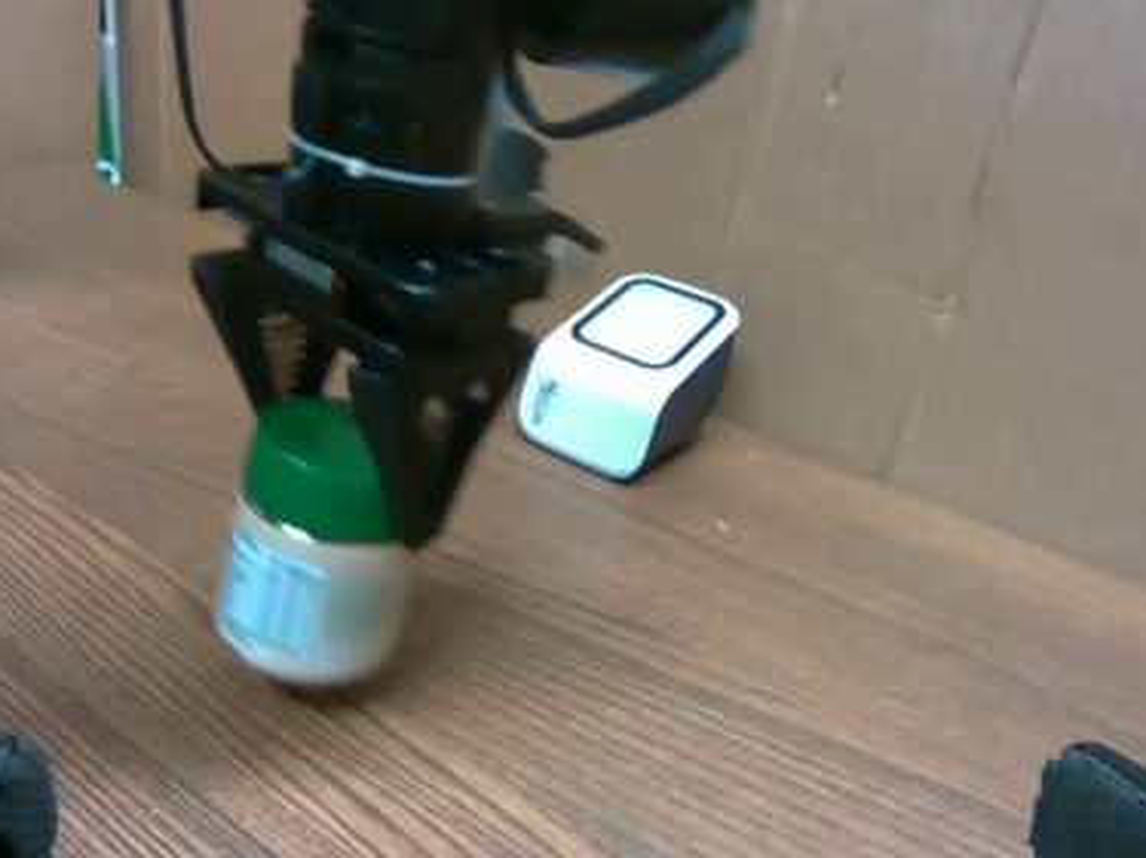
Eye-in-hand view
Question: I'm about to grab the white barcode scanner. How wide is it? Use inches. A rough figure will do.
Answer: Around 4 inches

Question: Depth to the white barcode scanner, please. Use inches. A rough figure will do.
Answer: Around 22 inches

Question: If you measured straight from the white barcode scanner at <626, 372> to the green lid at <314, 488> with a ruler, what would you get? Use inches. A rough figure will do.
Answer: Around 11 inches

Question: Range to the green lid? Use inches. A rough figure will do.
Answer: Around 12 inches

